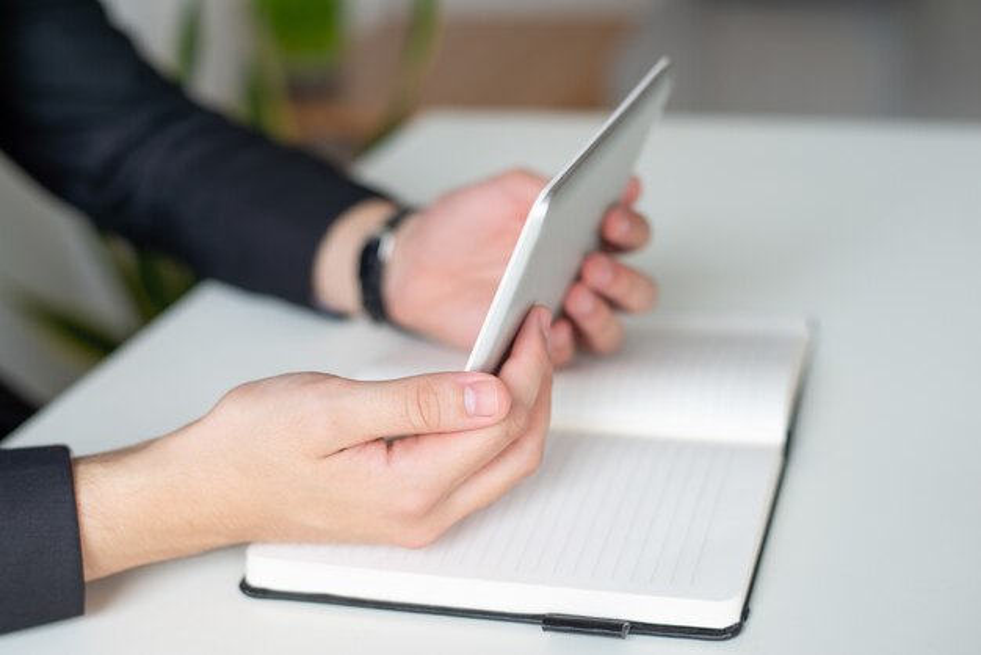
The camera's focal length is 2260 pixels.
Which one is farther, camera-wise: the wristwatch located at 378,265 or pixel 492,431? The wristwatch located at 378,265
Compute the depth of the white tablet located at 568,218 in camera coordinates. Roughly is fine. 103 centimeters
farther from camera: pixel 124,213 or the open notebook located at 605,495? Pixel 124,213
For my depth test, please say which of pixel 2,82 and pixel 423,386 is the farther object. Pixel 2,82
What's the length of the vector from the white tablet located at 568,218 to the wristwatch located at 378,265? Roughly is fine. 25 centimeters
